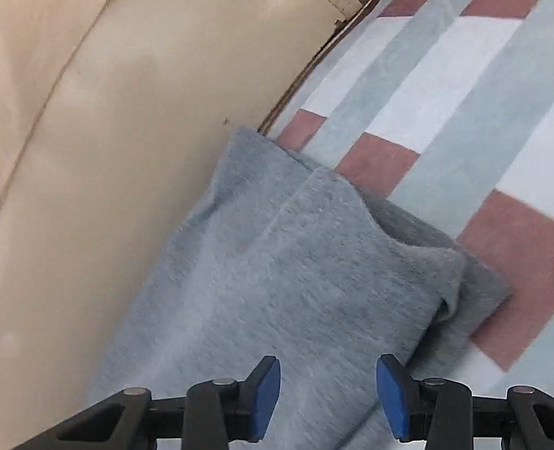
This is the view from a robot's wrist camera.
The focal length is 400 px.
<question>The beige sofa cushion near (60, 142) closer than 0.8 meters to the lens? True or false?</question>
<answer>true</answer>
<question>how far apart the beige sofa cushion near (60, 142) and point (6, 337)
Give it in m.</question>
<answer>0.260</answer>
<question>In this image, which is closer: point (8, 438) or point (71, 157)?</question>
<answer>point (71, 157)</answer>
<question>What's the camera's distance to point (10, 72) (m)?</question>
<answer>0.324</answer>
